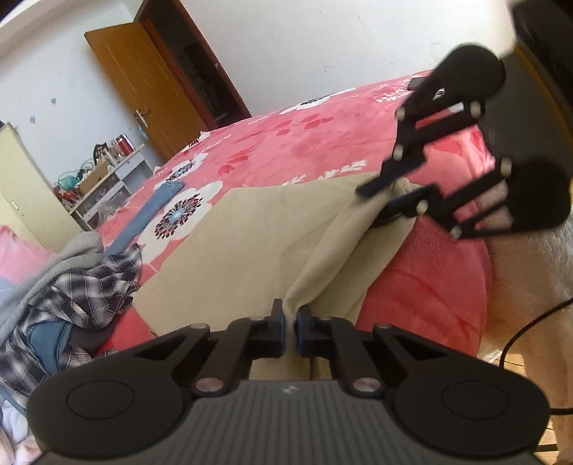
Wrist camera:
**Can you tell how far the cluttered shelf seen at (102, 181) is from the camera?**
69.0 in.

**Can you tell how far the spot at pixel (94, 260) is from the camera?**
17.7 in.

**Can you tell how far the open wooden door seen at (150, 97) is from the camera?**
77.8 in.

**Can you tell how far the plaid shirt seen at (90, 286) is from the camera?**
15.1 in.

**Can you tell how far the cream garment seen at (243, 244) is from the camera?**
9.8 in.

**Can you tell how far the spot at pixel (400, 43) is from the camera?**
39.5 in.

